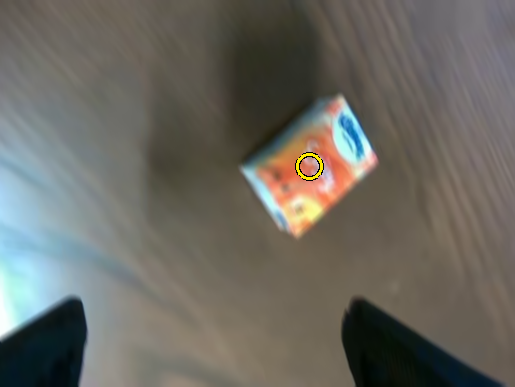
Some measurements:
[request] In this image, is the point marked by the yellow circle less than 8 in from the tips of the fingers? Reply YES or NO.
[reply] YES.
